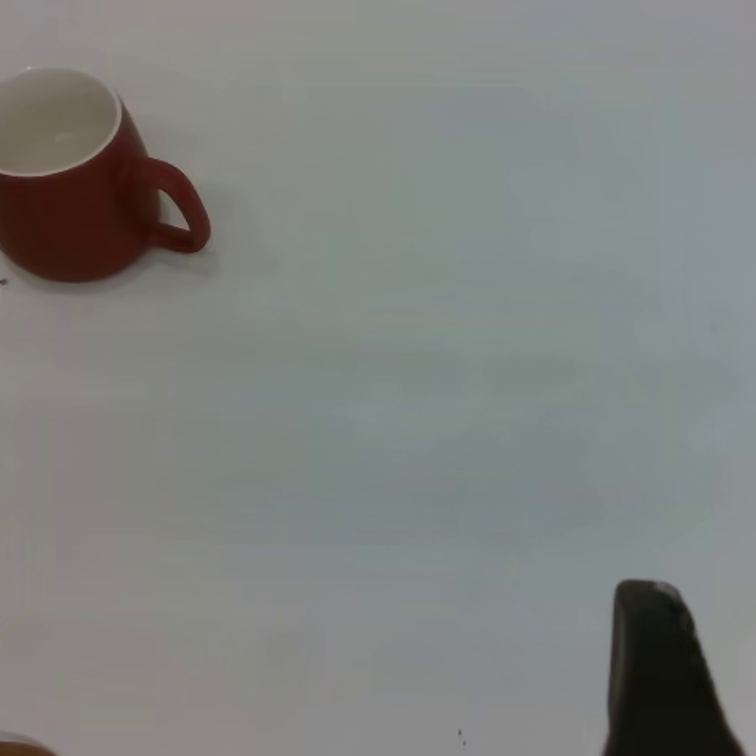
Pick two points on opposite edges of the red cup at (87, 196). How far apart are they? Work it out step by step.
Physical size: about 11.1 cm
Endpoints: (48, 68), (111, 274)
Size in the image = sqrt((111 - 48)^2 + (274 - 68)^2) = 215 px
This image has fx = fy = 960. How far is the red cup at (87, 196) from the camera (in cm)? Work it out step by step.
Depth = focal length * physical size / size in the image = 960 * 11.1 / 215 = 49.6 cm
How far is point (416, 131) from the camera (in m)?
0.624
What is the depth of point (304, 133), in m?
0.617
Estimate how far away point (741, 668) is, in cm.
46.2
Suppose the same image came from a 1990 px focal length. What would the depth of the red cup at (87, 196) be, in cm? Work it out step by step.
Depth = focal length * physical size / size in the image = 1990 * 11.1 / 215 = 102.7 cm
